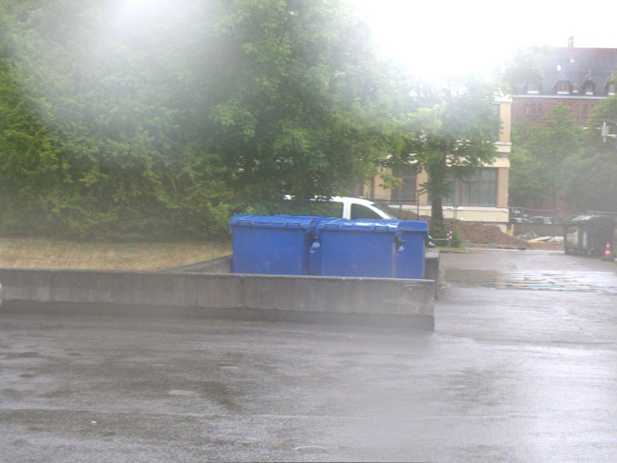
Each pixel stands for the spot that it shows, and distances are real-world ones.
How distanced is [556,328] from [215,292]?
5.00 metres

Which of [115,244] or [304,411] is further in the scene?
[115,244]

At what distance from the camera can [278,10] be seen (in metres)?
22.9

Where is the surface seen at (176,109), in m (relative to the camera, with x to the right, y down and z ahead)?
(-2.36, -2.16, 23.56)

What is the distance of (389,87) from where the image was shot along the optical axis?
84.2ft

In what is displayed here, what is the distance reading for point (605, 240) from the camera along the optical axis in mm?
45091

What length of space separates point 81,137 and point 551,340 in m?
11.0

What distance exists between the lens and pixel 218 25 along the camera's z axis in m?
23.1

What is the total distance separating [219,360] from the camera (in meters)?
12.8

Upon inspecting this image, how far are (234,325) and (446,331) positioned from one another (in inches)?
120

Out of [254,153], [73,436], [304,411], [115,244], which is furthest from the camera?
[254,153]

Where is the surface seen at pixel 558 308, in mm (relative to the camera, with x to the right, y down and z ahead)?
(4079, 1236, 21475)

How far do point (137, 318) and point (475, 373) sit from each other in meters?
4.54

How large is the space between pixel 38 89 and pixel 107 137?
148cm

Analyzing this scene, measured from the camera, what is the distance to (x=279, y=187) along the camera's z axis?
25.3 m

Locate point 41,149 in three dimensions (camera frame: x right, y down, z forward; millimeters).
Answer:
(-4881, -1479, 24148)

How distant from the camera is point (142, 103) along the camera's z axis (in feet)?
75.4

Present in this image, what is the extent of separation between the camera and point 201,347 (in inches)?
543

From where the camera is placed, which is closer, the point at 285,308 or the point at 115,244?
the point at 285,308

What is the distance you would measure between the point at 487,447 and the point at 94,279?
7.55 meters

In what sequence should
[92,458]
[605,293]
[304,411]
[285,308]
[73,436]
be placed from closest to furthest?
[92,458]
[73,436]
[304,411]
[285,308]
[605,293]

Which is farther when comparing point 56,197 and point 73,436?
point 56,197

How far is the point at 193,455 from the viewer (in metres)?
8.23
